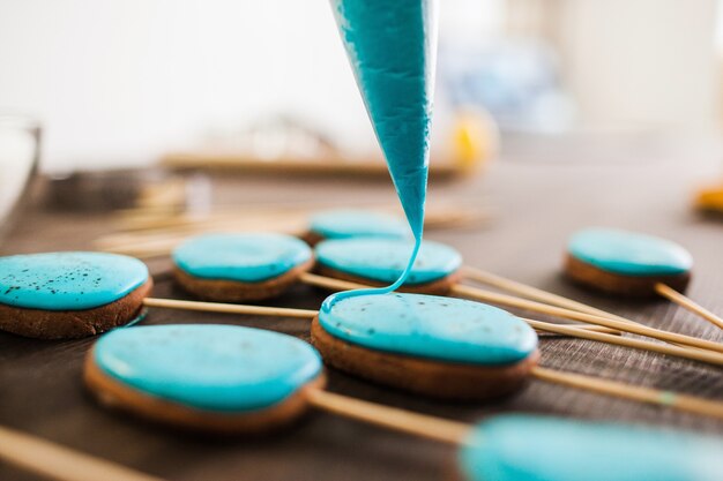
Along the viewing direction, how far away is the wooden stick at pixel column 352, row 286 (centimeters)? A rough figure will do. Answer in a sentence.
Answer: Seen from the camera, the wooden stick at pixel column 352, row 286 lies at a depth of 30 cm.
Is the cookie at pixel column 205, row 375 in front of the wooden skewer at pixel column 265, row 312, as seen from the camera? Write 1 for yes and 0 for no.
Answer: 1
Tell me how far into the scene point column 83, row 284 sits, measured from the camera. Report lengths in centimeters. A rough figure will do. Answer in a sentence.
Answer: In camera coordinates, point column 83, row 284 has a depth of 27 cm.
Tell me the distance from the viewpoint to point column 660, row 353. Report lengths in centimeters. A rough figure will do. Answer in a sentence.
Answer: From the viewpoint of this photo, point column 660, row 353 is 26 cm away.
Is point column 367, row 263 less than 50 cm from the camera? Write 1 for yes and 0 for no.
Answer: 1
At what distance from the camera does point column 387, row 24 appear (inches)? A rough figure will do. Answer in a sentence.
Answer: The distance from the camera to point column 387, row 24 is 9 in.
